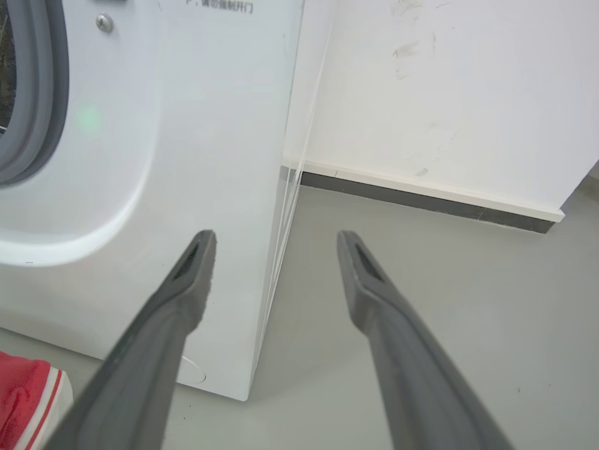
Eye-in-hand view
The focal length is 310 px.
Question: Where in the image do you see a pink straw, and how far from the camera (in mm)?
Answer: not in this picture

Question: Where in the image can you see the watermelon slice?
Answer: not found

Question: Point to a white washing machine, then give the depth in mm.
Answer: (155,157), 175mm

